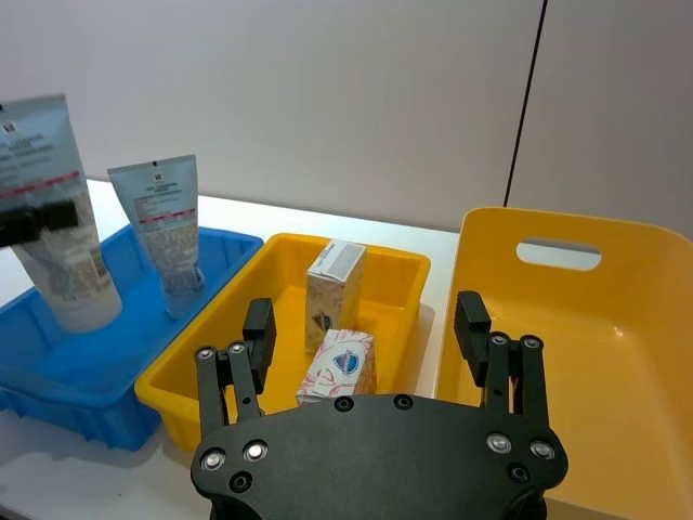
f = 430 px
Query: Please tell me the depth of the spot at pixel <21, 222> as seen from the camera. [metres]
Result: 0.277
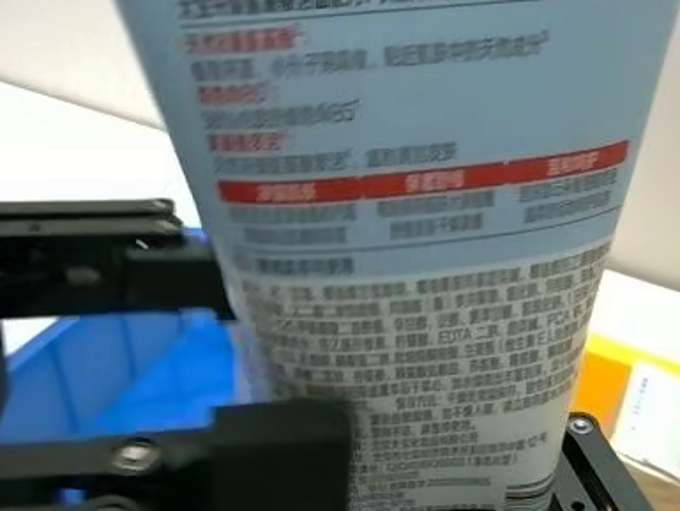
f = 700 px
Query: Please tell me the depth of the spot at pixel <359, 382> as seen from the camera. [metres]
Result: 0.102
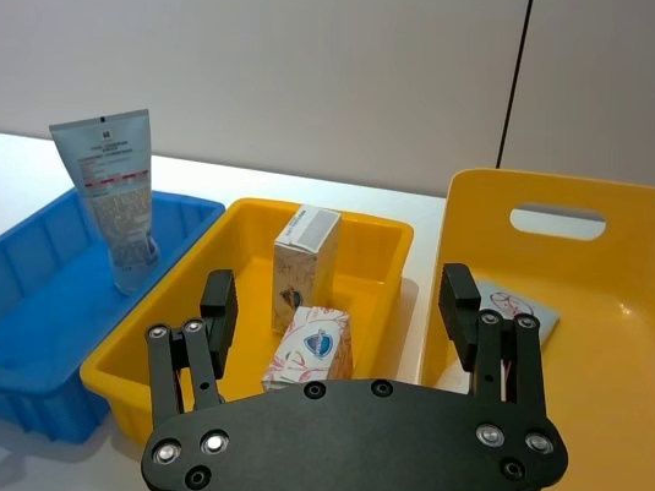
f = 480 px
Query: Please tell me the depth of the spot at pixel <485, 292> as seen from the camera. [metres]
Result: 0.433
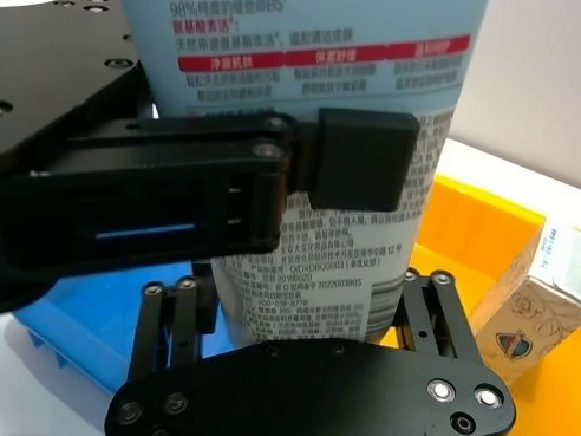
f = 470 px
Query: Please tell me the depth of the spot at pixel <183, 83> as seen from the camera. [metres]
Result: 0.079
